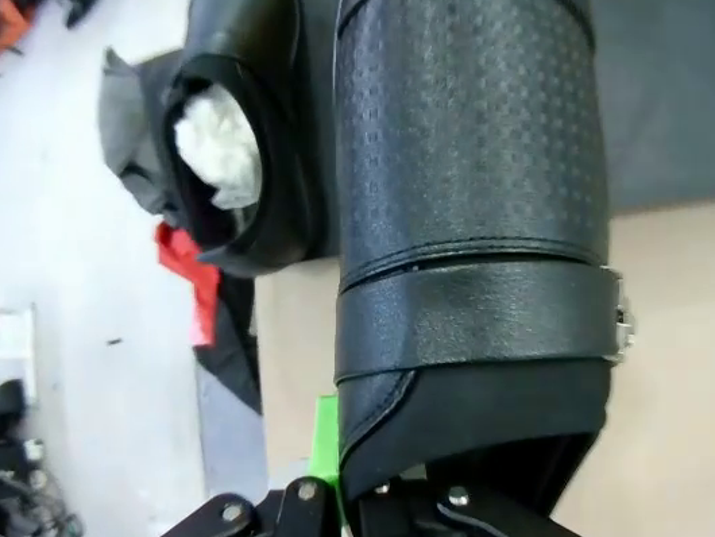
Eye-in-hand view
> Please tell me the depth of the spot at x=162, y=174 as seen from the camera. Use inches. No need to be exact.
31 inches
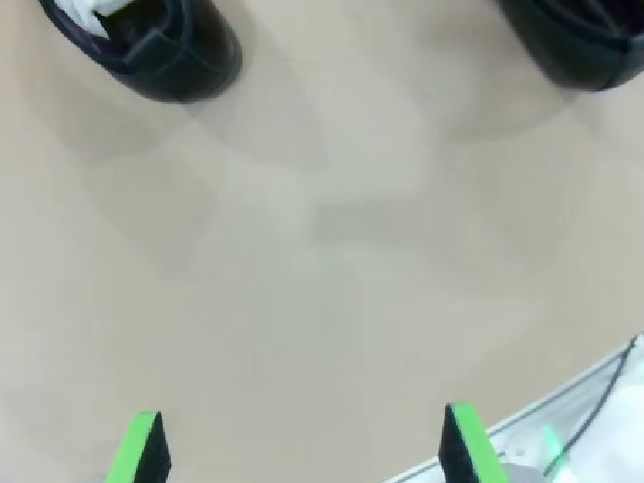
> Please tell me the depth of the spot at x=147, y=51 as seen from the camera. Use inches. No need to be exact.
9 inches
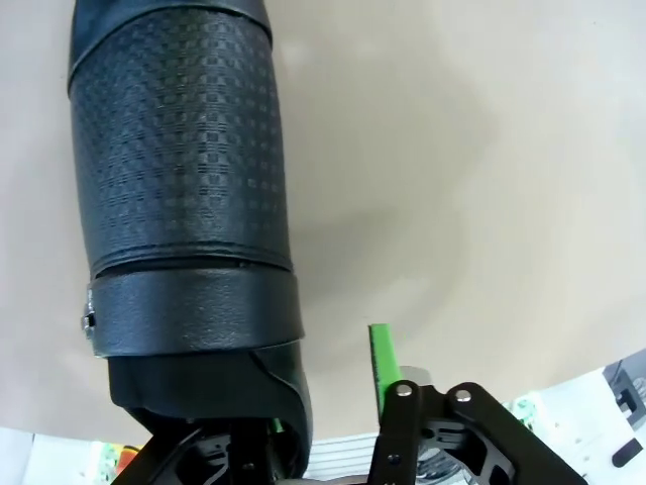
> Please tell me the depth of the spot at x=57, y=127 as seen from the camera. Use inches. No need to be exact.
5 inches
